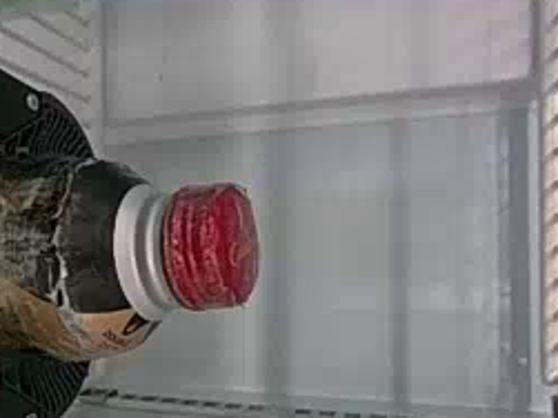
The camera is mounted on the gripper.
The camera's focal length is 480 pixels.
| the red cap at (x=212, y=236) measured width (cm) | 2.4 |
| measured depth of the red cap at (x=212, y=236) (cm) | 11.2 |
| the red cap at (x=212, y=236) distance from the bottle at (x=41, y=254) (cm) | 4.6 |
